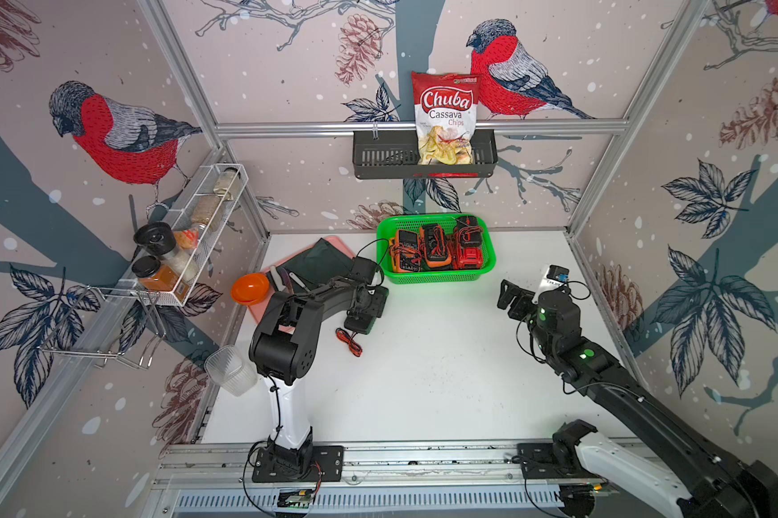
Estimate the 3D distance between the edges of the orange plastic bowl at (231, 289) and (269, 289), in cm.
11.1
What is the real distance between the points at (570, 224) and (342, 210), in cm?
87.3
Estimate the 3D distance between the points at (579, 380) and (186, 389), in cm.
91.7
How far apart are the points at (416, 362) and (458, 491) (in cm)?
30.4
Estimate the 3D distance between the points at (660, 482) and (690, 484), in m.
0.090
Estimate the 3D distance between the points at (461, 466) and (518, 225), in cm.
85.8
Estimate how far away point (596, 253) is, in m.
1.141
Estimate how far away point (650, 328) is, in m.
0.902
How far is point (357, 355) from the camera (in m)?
0.911
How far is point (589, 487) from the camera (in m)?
0.716
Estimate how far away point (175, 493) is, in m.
0.722
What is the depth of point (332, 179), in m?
1.127
